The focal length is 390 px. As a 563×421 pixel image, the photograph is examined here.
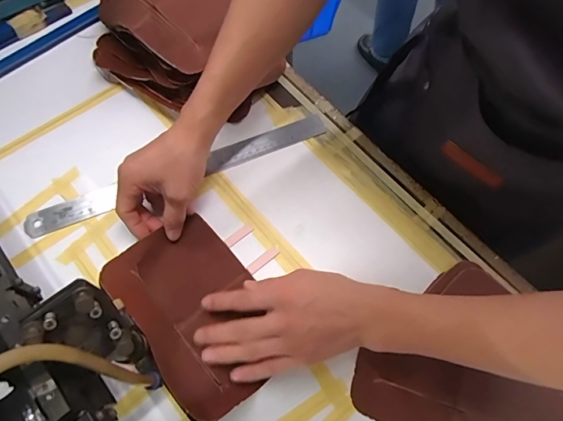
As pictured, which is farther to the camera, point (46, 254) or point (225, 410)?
point (46, 254)

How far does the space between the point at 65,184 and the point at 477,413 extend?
501mm

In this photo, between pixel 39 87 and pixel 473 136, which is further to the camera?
pixel 39 87

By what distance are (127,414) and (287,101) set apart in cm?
40.6

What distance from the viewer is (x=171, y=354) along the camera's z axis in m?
0.383

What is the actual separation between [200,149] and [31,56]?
12.64 inches

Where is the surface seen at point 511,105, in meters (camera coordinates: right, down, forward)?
(0.223, -0.102, 0.377)

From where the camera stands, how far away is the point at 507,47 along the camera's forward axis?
306 mm

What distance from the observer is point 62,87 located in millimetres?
556

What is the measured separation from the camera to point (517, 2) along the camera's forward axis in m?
0.284

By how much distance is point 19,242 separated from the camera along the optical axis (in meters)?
0.417

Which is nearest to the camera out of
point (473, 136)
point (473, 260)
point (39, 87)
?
point (473, 136)

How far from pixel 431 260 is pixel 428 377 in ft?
0.413

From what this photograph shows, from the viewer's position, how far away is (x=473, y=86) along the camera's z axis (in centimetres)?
38.4

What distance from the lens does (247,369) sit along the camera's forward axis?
1.202 ft

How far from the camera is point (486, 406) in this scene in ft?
1.225

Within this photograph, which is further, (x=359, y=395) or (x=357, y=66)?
(x=357, y=66)

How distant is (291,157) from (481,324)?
0.919 feet

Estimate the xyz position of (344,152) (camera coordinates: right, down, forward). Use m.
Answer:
(0.081, -0.076, 0.498)

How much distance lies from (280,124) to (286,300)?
243mm

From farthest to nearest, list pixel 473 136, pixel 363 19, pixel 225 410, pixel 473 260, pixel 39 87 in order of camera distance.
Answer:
pixel 363 19
pixel 39 87
pixel 473 260
pixel 473 136
pixel 225 410

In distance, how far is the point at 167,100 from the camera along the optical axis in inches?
18.92

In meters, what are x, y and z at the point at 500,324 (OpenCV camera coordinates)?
(0.173, 0.089, 0.309)
